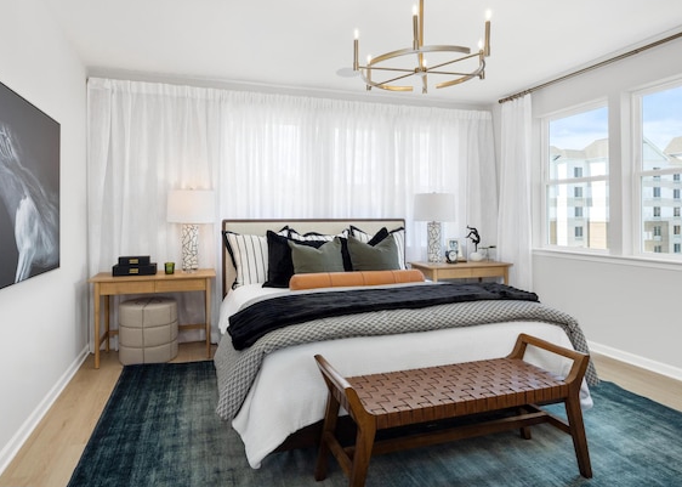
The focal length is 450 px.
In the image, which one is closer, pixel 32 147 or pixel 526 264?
pixel 32 147

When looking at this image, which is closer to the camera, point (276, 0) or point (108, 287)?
point (276, 0)

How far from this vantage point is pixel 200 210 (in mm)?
3876

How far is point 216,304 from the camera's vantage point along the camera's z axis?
4.31m

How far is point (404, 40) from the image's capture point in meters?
3.45

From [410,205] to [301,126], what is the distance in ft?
4.81

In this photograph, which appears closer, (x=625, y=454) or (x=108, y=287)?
(x=625, y=454)

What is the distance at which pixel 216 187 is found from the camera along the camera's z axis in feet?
14.1

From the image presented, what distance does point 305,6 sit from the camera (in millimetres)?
2898

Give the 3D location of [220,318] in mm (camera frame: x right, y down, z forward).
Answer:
(-1056, 657, 3922)

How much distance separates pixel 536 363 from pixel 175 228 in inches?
128

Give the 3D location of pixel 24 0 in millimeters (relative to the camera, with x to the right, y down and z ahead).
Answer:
(-1766, -1356, 2471)

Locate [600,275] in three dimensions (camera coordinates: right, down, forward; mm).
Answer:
(2268, 276, 3992)

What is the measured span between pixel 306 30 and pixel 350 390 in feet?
8.62

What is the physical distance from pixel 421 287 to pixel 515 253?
2.16 metres

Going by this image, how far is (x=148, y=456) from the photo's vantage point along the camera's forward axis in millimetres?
2250

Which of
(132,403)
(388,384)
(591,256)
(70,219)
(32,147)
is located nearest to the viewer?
(388,384)

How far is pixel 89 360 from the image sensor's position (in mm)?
3808

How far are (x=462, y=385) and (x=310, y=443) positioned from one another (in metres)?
0.76

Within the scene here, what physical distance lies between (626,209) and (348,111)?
2.71 m

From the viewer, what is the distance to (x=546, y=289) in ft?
15.0

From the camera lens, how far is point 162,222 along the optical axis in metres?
4.18

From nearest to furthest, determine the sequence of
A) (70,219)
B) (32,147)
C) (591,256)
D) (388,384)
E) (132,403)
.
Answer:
(388,384) → (32,147) → (132,403) → (70,219) → (591,256)
